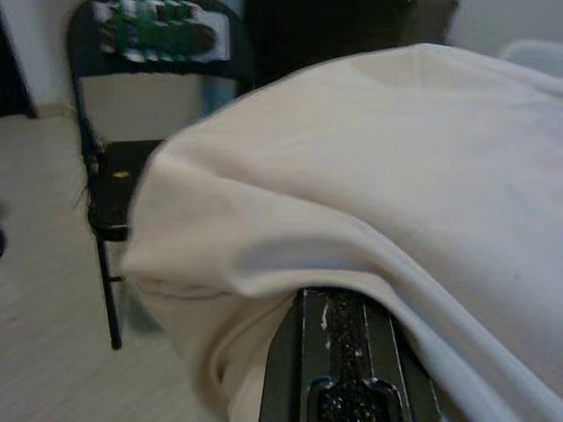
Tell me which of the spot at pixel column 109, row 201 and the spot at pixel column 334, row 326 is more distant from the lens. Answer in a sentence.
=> When the spot at pixel column 109, row 201 and the spot at pixel column 334, row 326 are compared by camera distance, the farther is the spot at pixel column 109, row 201.
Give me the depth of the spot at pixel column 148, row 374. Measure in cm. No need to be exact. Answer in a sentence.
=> The spot at pixel column 148, row 374 appears at a camera distance of 89 centimeters.
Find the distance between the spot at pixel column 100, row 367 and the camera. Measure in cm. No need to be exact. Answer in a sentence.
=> The distance from the camera to the spot at pixel column 100, row 367 is 89 centimeters.
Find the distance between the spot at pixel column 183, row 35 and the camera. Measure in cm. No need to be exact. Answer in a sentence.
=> Along the camera's viewing axis, the spot at pixel column 183, row 35 is 83 centimeters out.
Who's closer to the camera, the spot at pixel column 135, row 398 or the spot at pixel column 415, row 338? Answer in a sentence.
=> Comparing the spot at pixel column 135, row 398 with the spot at pixel column 415, row 338, the nearer to the camera is the spot at pixel column 415, row 338.
